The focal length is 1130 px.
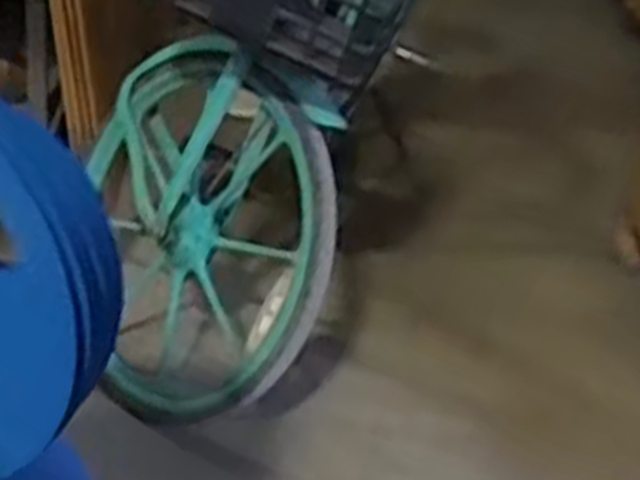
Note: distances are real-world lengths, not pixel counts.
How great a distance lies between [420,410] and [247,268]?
1.321ft

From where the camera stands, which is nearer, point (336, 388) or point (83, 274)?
point (83, 274)

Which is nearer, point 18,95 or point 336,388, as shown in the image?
point 336,388

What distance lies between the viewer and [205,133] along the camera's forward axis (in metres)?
1.82

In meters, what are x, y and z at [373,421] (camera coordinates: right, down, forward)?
(0.083, 0.289, 1.824)

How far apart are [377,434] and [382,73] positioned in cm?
104.3

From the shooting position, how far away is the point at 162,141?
184.7 centimetres

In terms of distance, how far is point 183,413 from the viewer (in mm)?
1674

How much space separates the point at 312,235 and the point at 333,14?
0.29 meters

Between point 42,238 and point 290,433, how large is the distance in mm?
1066

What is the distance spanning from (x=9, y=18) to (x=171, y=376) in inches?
35.14

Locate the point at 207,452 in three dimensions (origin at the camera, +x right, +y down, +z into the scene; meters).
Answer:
(-0.170, 0.320, 1.695)

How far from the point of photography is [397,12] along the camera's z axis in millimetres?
1635

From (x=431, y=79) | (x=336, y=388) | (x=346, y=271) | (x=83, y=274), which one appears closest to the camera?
(x=83, y=274)

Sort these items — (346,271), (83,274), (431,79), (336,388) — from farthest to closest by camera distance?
(431,79) > (346,271) > (336,388) > (83,274)

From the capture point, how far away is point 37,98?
7.856 ft

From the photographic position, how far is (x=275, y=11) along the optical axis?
1385 mm

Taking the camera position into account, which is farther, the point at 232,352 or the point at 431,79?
the point at 431,79

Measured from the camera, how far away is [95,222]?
0.76 meters

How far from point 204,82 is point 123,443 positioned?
1.875 ft

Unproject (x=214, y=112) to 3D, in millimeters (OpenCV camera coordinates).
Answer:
(-166, -200, 1773)

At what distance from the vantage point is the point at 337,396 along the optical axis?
177.1 centimetres

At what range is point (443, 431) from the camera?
188.3 cm
